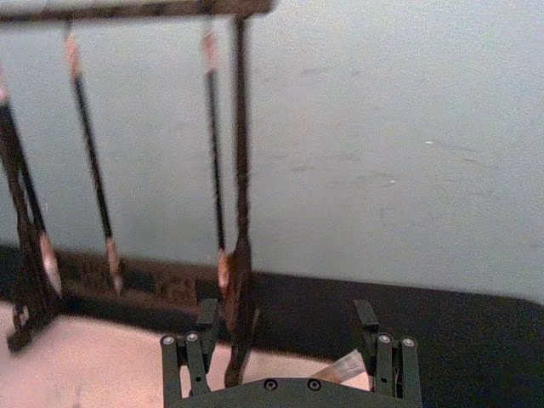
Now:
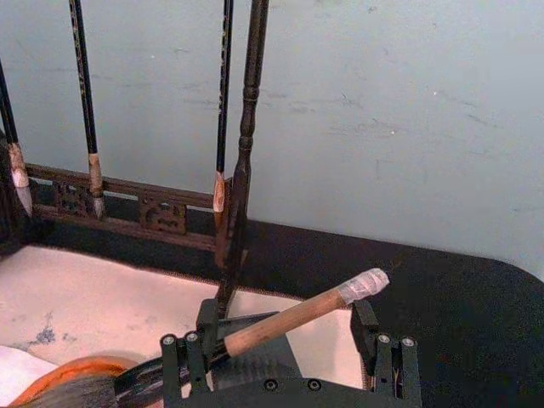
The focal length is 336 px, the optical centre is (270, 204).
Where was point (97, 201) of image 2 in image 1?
[116, 280]
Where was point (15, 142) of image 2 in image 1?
[43, 231]
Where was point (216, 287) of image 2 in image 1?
[229, 353]
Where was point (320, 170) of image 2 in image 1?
[327, 221]
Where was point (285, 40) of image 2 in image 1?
[279, 107]
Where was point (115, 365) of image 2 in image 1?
out of view
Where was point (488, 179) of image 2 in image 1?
[496, 218]
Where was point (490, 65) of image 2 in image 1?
[480, 111]
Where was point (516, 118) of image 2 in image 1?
[515, 158]
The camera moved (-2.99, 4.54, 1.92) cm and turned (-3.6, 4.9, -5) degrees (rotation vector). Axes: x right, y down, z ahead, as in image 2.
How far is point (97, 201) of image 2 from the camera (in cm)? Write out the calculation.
Match in image 1: (116, 280)
Lens distortion: small
Without the rotation = (116, 280) rotated by (3.6, -4.9, 5) degrees = (76, 246)
Shift in y = 246 - 201 = 45 px
Pixels from centre = 246 - 204 = 42 px
Depth = (focal length × move down - pixels from centre × move ahead) / shift = (336 × 4.54 - 42 × 1.92) / 45 = (1525.44 - 80.64) / 45 = 1444.8 / 45 = 32.1 cm
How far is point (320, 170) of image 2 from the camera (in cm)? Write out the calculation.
Match in image 1: (327, 221)
Lens distortion: small
Without the rotation = (327, 221) rotated by (3.6, -4.9, 5) degrees = (297, 203)
Shift in y = 203 - 170 = 33 px
Pixels from centre = 203 - 204 = -1 px
Depth = (focal length × move down - pixels from centre × move ahead) / shift = (336 × 4.54 - (-1) × 1.92) / 33 = (1525.44 - (-1.92)) / 33 = 1527.36 / 33 = 46.3 cm
